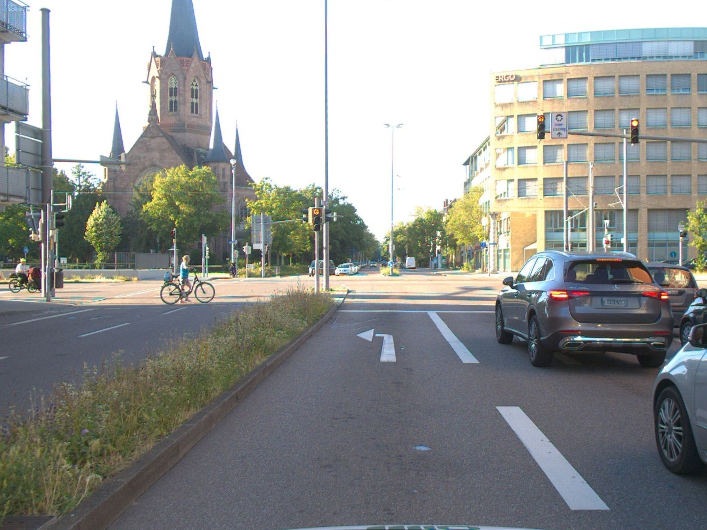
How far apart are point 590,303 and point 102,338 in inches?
390

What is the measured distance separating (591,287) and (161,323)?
11610 mm

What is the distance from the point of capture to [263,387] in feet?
27.6

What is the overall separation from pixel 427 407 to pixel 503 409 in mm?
777

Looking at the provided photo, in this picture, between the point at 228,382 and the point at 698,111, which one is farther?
the point at 698,111

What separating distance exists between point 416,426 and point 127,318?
15052 millimetres

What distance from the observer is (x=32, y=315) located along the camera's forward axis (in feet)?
73.1

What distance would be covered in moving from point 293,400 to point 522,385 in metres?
2.82

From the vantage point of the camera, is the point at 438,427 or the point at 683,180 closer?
the point at 438,427

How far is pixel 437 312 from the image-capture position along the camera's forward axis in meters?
20.2

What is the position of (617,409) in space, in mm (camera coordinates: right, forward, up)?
(2727, 7272, -1423)

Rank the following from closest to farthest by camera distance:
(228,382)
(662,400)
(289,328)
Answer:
1. (662,400)
2. (228,382)
3. (289,328)

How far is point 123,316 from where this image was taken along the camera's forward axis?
815 inches

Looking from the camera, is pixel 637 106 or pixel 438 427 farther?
pixel 637 106

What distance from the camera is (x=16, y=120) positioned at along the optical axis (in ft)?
85.5

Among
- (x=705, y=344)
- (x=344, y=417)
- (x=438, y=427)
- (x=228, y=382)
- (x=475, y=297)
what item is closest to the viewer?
(x=705, y=344)

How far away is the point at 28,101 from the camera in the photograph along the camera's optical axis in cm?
2659

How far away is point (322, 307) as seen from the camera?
1758cm

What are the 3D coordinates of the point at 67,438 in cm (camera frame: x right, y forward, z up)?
(-192, 489, -111)

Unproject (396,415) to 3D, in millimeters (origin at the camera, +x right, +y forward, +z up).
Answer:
(429, 7089, -1423)

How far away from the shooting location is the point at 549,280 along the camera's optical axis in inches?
405

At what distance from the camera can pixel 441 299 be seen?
83.4 ft

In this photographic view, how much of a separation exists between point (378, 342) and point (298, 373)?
3.74 meters
